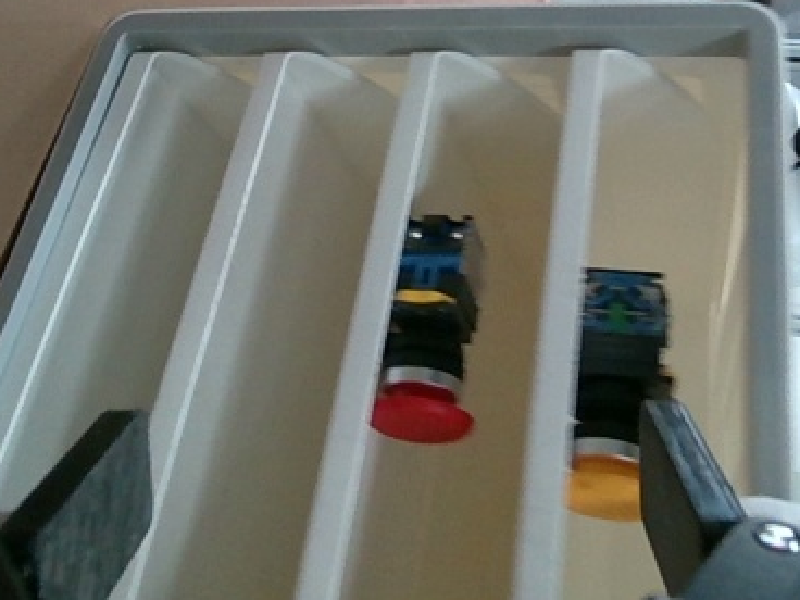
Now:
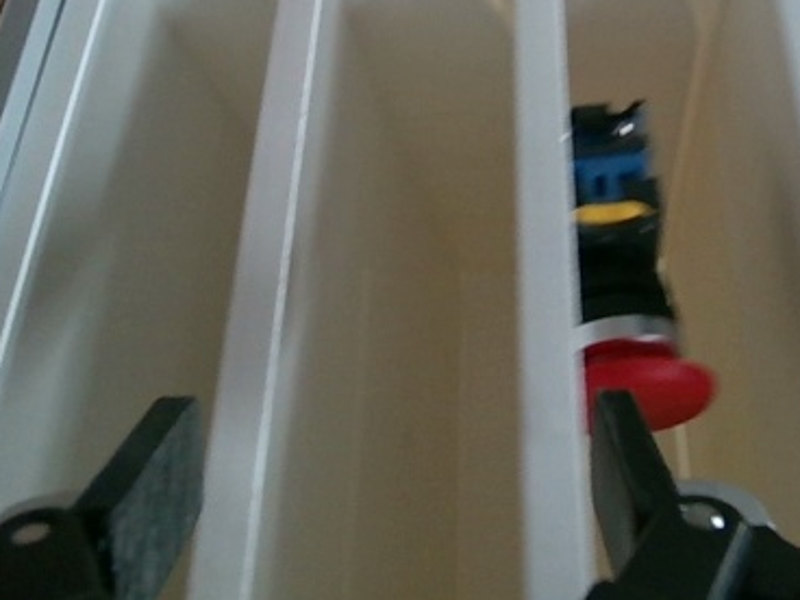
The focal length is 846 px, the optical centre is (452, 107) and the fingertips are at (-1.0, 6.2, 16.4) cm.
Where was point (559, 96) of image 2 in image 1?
[404, 212]
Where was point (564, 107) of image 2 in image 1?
[404, 220]
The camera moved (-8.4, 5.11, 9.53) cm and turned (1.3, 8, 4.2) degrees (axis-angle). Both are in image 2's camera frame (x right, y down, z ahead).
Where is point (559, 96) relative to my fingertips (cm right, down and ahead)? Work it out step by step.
Match in image 1: (404, 212)
Lens distortion: small
Without the rotation = (404, 212) rotated by (-1.3, -8, -4.2) degrees = (292, 241)
Parallax in x = 292 - 559 = -267 px
Pixels from centre = 292 - 452 = -160 px
Depth = (focal length * move right - pixels from centre * move ahead) / parallax = (846 * (-8.4) - (-160) * 9.53) / (-267) = (-7106.4 - (-1524.8)) / (-267) = -5581.6 / (-267) = 20.9 cm
Right of the camera = (x - centre x) * depth / focal length = (559 - 452) * 20.9 / 846 = 2.6 cm
Down from the camera = (y - centre y) * depth / focal length = (96 - 107) * 20.9 / 846 = -0.3 cm
Offset = (right, down, depth) - fingertips = (2.6, -0.3, 20.9) - (-1.0, 6.2, 16.4) = (3.6, -6.5, 4.5) cm
Between the fingers? no
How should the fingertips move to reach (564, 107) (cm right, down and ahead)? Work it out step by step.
Match in image 1: (404, 220)
Lens distortion: small
Without the rotation = (404, 220) rotated by (-1.3, -8, -4.2) degrees = (293, 249)
Parallax in x = 293 - 564 = -271 px
Pixels from centre = 293 - 452 = -159 px
Depth = (focal length * move right - pixels from centre * move ahead) / parallax = (846 * (-8.4) - (-159) * 9.53) / (-271) = (-7106.4 - (-1515.27)) / (-271) = -5591.13 / (-271) = 20.6 cm
Right of the camera = (x - centre x) * depth / focal length = (564 - 452) * 20.6 / 846 = 2.7 cm
Down from the camera = (y - centre y) * depth / focal length = (107 - 107) * 20.6 / 846 = 0.0 cm
Offset = (right, down, depth) - fingertips = (2.7, 0.0, 20.6) - (-1.0, 6.2, 16.4) = (3.7, -6.2, 4.2) cm
Between the fingers? no
